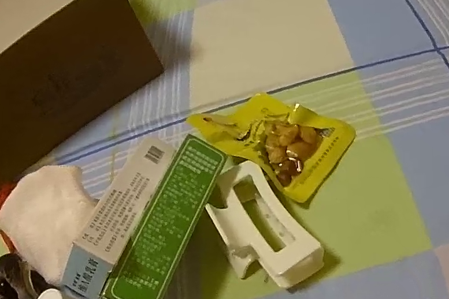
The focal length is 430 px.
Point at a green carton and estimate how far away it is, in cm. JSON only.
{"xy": [140, 279], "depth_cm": 22.6}
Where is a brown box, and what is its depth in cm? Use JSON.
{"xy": [50, 47], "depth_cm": 31.4}
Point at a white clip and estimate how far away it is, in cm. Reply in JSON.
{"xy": [300, 258], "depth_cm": 24.0}
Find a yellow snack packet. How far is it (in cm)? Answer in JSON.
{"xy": [297, 146], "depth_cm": 29.9}
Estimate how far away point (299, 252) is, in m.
0.243
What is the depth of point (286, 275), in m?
0.243
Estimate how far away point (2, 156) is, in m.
0.353
